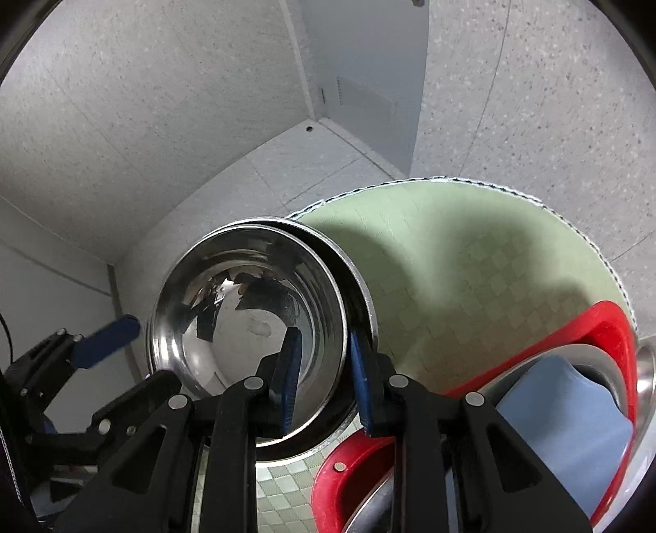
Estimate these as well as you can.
[INFO] camera distance difference point (x=387, y=146) vs the green checked tablecloth near (x=471, y=278): 102.7 cm.
[INFO] camera distance difference point (x=150, y=250) vs point (x=497, y=251): 128.5 cm.
[INFO] camera distance difference point (x=490, y=343) vs point (x=263, y=390): 7.7 cm.
